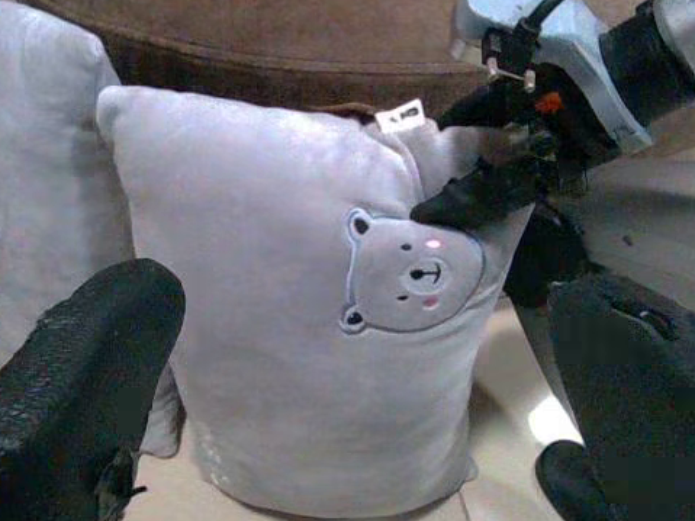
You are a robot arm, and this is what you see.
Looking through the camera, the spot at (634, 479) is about 3.2 in away.
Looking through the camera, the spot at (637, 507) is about 3.2 in away.
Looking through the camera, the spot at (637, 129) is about 10.7 in away.
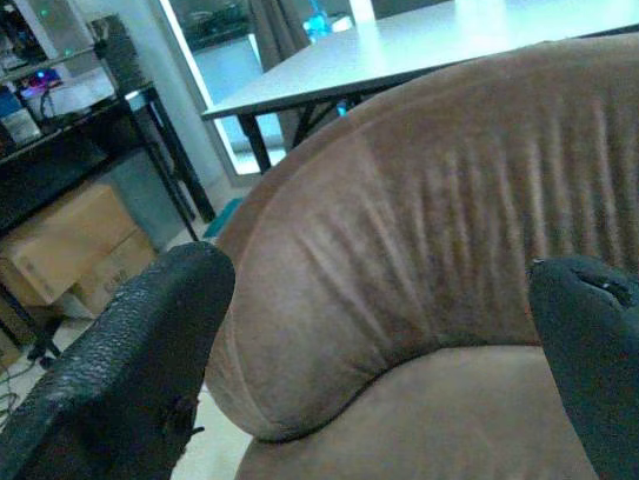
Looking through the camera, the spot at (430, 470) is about 20.7 in away.
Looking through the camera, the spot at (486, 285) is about 24.6 in away.
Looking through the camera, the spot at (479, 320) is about 25.7 in away.
